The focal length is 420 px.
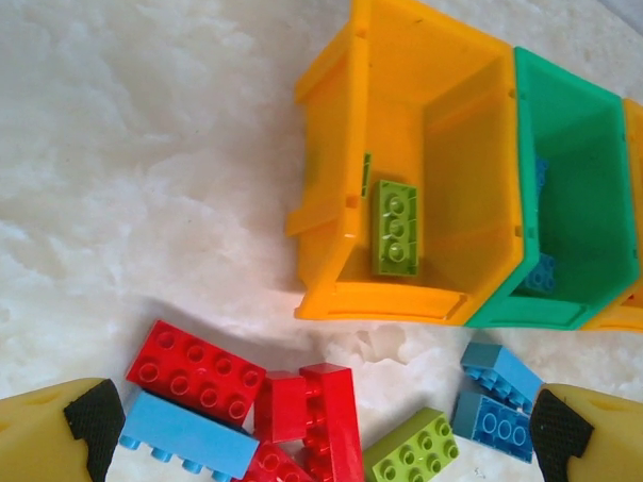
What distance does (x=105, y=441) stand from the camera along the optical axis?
3.48 inches

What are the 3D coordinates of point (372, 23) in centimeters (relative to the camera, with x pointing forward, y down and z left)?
(24.3, -12.5, -2.9)

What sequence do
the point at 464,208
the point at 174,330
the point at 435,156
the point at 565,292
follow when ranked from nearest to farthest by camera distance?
the point at 174,330 → the point at 464,208 → the point at 435,156 → the point at 565,292

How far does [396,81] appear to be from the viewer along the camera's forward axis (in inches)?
11.73

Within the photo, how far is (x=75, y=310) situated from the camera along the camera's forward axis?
20.6 centimetres

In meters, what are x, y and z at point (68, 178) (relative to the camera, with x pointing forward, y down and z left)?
(0.214, -0.032, 0.130)

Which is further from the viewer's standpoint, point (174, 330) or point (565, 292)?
point (565, 292)

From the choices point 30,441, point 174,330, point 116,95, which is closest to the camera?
point 30,441

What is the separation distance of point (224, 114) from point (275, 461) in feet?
0.659

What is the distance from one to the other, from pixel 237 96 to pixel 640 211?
0.299m

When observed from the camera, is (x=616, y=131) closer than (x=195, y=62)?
No

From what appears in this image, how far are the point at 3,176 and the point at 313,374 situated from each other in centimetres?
18.7

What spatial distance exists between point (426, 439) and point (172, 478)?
0.498ft

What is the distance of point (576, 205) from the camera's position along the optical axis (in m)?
0.334

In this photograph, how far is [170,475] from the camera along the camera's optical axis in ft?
0.702

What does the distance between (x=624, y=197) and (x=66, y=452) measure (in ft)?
1.177

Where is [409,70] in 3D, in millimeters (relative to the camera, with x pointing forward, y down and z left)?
(284, -115, -59)

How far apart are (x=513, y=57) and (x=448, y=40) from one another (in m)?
0.049

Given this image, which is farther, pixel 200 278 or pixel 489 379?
pixel 489 379

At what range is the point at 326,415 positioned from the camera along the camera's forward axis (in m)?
0.225

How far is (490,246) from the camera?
25.5 centimetres

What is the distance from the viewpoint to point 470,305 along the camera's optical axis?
26.5cm

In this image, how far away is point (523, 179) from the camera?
254 millimetres
